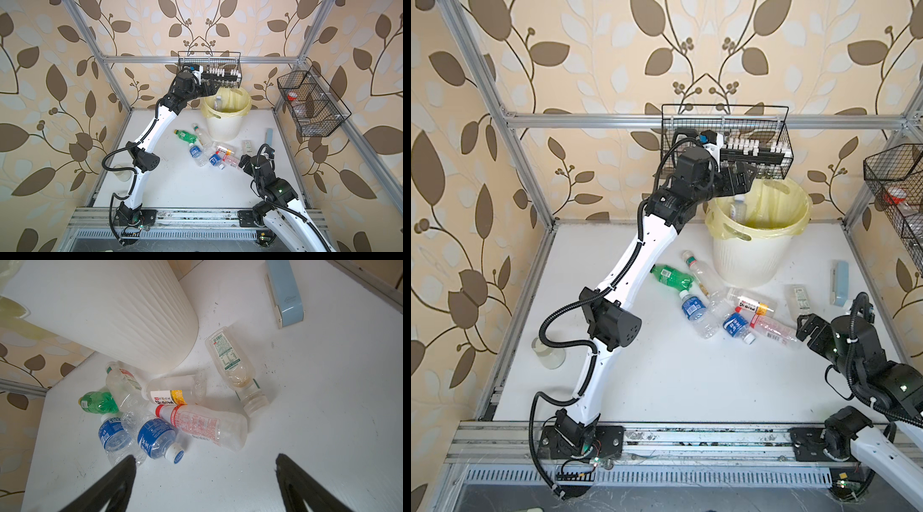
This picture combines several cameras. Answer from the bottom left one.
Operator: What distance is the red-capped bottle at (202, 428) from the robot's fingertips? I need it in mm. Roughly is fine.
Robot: 139 mm in a straight line.
